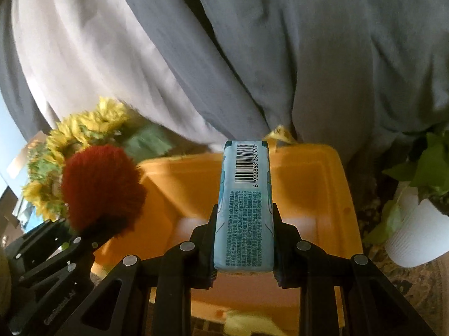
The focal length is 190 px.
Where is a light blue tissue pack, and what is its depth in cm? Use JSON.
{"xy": [245, 203], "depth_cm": 8.7}
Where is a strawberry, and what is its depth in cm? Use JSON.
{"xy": [100, 187], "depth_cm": 10.6}
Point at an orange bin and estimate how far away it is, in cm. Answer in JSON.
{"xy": [323, 181], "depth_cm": 20.7}
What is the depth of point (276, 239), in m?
0.082
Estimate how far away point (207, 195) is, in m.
0.289
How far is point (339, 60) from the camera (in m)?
0.162
